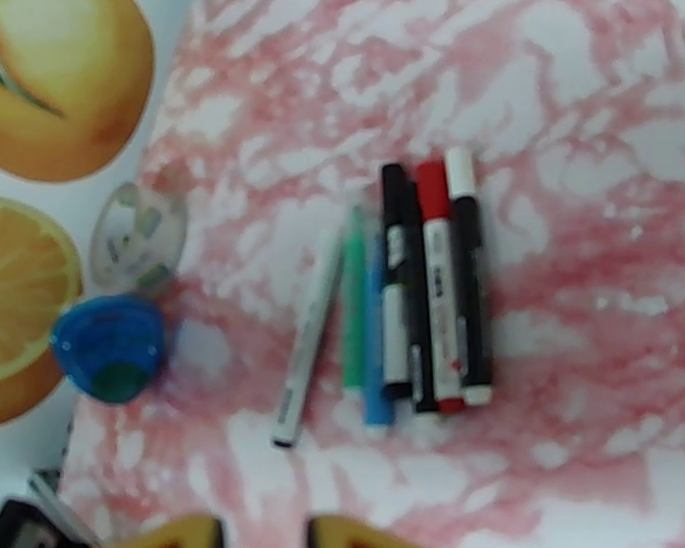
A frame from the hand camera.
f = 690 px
Work out which of the spot at pixel [401, 528] and the spot at pixel [651, 157] is closer to the camera.
=> the spot at pixel [651, 157]
Work out which of the spot at pixel [546, 266] and the spot at pixel [343, 362] is closer to the camera.
=> the spot at pixel [546, 266]
Work out which of the spot at pixel [495, 420] and the spot at pixel [5, 108] is closer to the camera.
=> the spot at pixel [495, 420]
i need the depth for the spot at pixel [534, 228]
=> 346 millimetres
